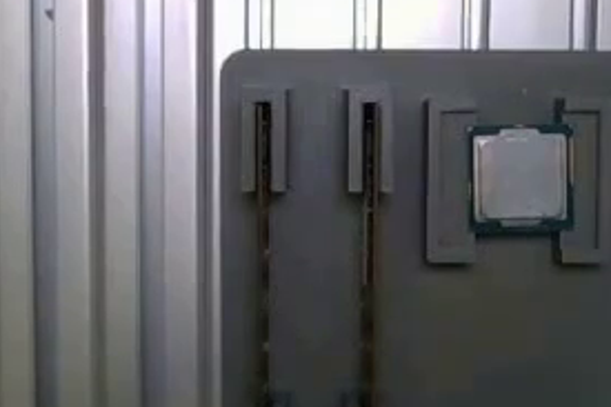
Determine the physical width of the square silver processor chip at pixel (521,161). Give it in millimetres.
Approximately 33 mm
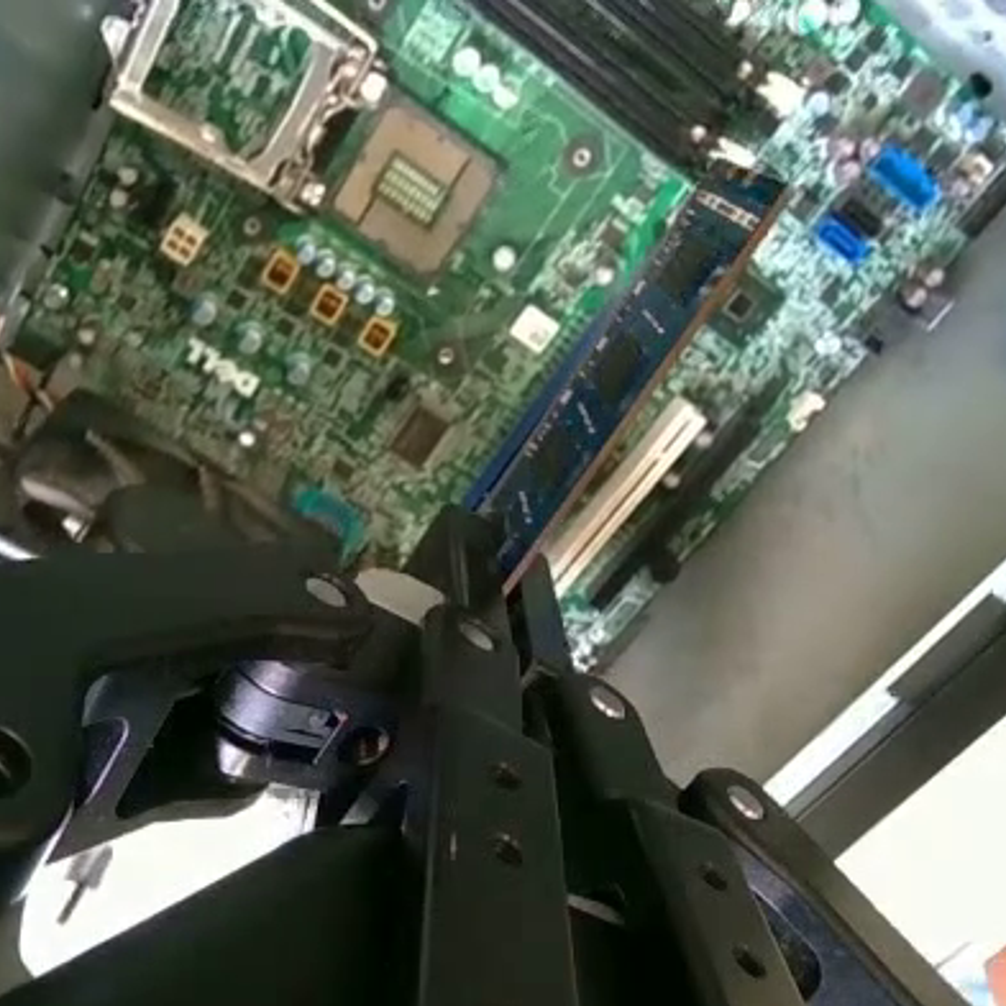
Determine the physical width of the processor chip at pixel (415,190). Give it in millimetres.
Approximately 40 mm
